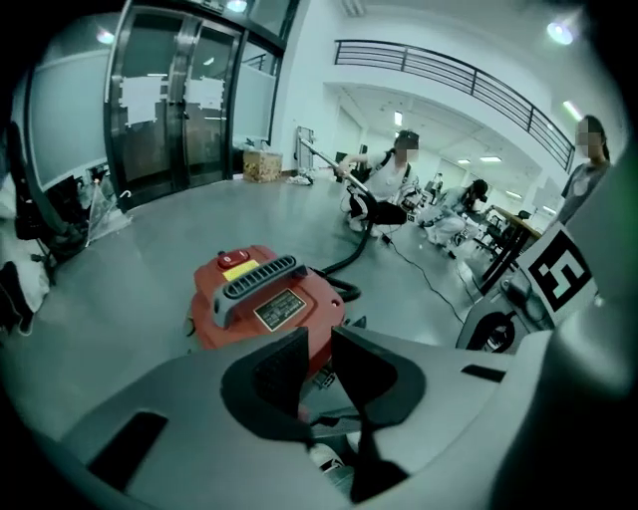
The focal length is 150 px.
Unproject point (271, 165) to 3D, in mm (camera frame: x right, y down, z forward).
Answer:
(-795, -1498, 2268)

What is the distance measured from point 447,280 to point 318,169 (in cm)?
380.2

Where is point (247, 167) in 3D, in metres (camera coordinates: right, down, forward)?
(-1.162, -1.421, 2.135)

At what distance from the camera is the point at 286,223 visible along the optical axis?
130.4 cm

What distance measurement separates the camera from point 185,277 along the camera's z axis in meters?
0.65

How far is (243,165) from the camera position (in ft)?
7.09

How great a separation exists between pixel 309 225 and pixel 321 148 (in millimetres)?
3312

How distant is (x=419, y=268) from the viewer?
116.0 cm

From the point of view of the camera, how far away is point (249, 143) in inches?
85.13

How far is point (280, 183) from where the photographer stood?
236.3 centimetres

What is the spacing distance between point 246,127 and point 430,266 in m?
3.23

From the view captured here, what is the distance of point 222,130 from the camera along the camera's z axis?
161.1 centimetres

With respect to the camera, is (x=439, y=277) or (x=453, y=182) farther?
(x=453, y=182)

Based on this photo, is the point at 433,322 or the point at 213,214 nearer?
the point at 433,322

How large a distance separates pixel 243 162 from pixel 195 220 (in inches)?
64.12

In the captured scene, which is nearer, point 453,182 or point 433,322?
point 433,322

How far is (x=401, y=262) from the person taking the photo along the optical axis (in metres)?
1.18
